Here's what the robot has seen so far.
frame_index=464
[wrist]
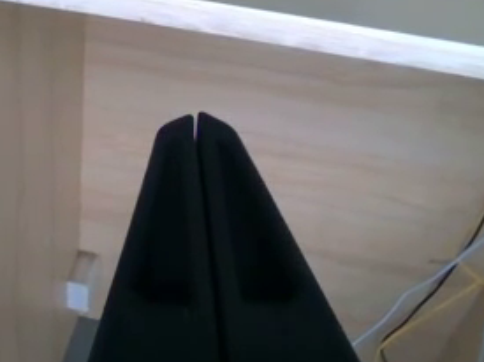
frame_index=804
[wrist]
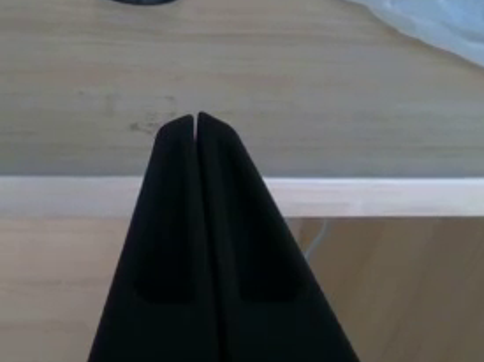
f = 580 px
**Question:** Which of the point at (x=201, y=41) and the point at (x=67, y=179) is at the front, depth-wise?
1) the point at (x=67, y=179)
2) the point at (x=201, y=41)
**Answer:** 1

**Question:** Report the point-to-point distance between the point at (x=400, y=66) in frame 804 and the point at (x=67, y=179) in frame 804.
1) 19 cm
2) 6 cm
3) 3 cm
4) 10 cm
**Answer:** 1

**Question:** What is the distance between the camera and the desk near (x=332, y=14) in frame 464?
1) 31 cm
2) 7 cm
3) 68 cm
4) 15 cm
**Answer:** 1

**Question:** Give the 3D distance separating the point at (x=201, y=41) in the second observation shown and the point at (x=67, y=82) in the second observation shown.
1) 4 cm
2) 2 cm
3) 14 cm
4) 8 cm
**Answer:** 4

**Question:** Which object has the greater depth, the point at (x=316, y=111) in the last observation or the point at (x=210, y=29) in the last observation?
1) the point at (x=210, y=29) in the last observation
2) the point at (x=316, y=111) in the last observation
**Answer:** 1

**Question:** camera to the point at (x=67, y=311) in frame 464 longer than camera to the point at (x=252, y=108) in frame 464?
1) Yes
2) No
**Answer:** 1

